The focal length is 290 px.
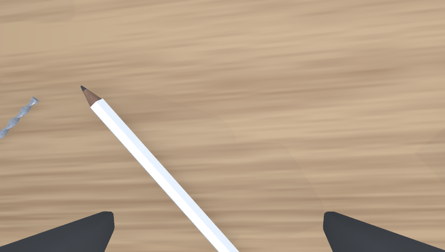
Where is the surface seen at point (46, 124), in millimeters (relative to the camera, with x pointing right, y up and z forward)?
(-80, 1, 130)

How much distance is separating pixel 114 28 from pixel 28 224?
0.101 meters

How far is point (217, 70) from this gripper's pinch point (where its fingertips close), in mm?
61

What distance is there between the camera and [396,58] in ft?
0.357

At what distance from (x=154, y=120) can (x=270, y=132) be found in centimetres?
5.0

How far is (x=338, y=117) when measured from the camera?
114 mm

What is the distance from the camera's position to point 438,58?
0.107 metres

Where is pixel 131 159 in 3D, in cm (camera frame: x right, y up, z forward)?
(-4.1, -1.5, 12.7)

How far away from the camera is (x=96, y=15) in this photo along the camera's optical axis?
4.78 inches

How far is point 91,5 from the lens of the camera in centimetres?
12.1

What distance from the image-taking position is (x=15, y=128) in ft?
0.433

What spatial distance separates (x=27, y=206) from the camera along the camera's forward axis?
0.136 m

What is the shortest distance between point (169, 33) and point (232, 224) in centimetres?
8.6

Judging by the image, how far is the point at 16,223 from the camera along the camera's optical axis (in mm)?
137

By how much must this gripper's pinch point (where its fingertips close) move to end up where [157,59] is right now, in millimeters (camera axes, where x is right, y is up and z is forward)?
(-26, 66, 6)

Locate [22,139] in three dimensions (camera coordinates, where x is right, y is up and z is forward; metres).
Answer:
(-0.093, -0.006, 0.132)

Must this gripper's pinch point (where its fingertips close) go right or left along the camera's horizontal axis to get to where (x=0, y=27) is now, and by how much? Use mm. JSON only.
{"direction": "left", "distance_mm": 98}

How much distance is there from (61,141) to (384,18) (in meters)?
0.144

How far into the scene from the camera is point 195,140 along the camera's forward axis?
12.2 centimetres

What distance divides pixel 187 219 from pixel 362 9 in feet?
0.365

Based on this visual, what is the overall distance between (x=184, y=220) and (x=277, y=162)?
0.049m
